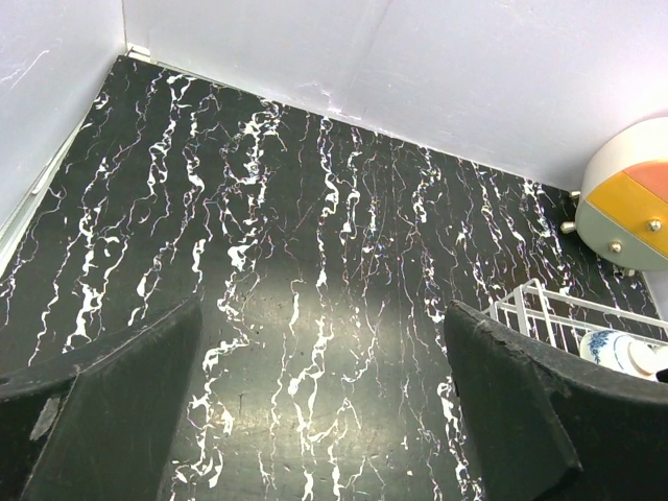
In this image, the depth of the spot at pixel 186,233 is roughly 0.564 meters.
The camera is separated from the spot at pixel 90,220 by 0.527 meters.
The spot at pixel 118,387 appears at a camera distance of 0.091 meters.
Between the spot at pixel 615,170 and the spot at pixel 143,188, the object deeper in the scene is the spot at pixel 615,170.
The depth of the spot at pixel 662,338 is 0.782 meters.
The distance between the lens and the spot at pixel 542,24 is 0.650 meters.
The distance separating the spot at pixel 542,24 and the spot at pixel 615,170 is roughly 0.285 meters.
